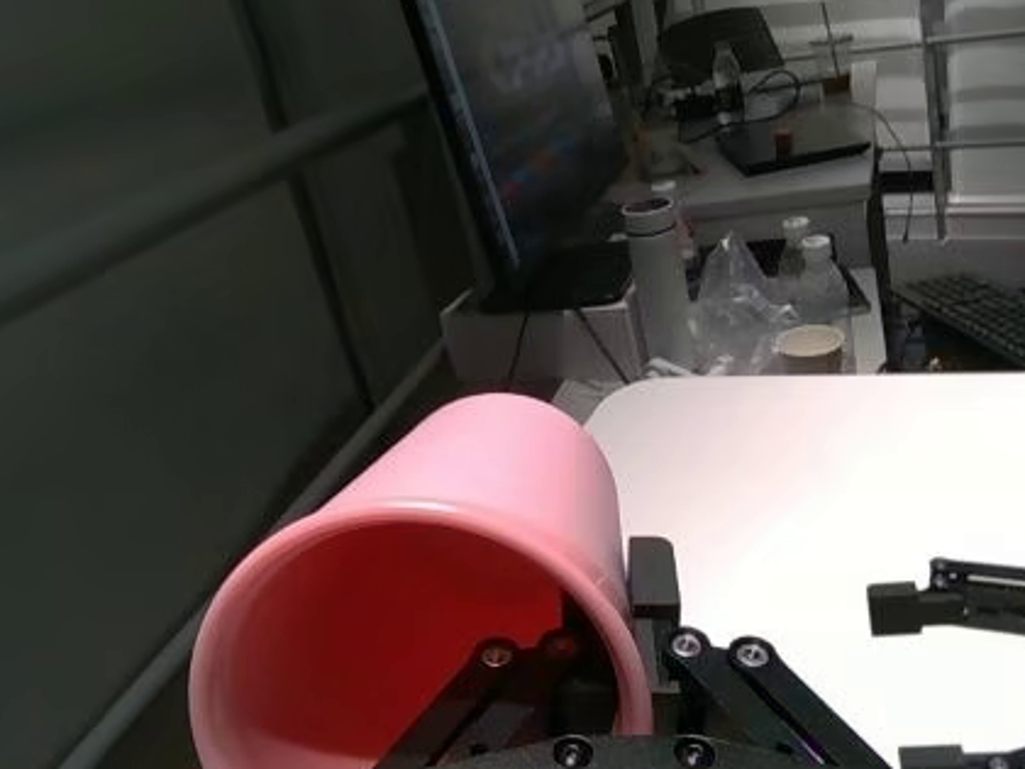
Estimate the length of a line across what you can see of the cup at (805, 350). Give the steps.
Real size ≈ 7.2 cm
Opposite edges: (774, 350), (843, 350)
Size in pixels = 843 − 774 = 69 px
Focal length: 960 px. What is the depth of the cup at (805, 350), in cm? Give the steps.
Distance from the camera = focal length × real size ÷ size in pixels = 960 × 7.2 ÷ 69 = 100.2 cm
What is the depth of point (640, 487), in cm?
66.9
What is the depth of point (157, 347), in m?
1.05
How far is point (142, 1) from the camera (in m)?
1.08
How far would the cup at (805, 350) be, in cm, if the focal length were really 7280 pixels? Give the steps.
Distance from the camera = focal length × real size ÷ size in pixels = 7280 × 7.2 ÷ 69 = 759.7 cm
